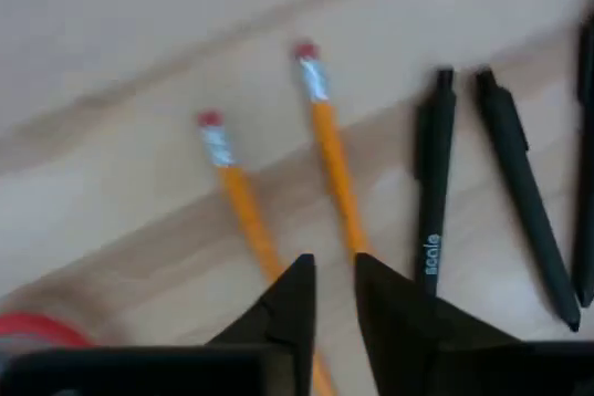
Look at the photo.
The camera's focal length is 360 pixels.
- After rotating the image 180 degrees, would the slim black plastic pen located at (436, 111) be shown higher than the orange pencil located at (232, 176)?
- no
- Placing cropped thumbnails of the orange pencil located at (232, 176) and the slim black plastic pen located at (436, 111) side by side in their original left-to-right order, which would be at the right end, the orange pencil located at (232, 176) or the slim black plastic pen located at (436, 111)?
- the slim black plastic pen
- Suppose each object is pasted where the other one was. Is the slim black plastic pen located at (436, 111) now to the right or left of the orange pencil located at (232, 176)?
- left
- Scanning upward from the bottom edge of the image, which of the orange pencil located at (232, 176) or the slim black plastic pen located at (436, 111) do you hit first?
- the orange pencil
